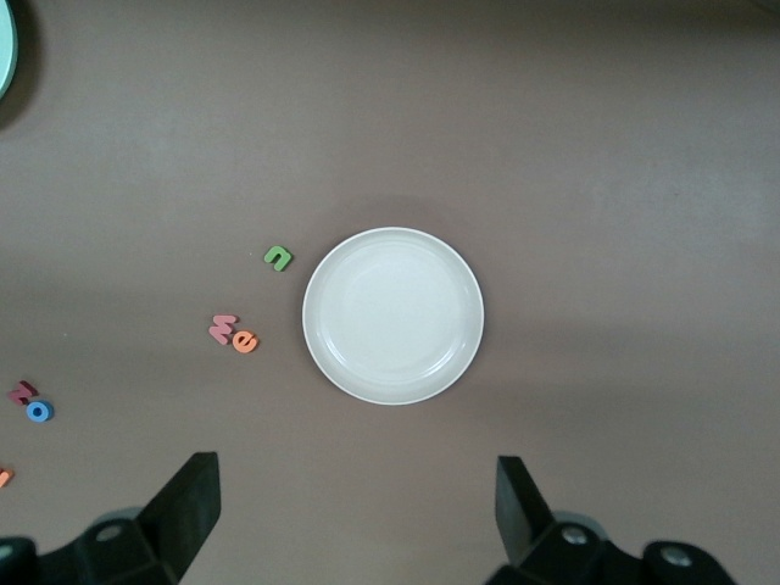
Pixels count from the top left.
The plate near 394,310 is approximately 19.8 centimetres in width.
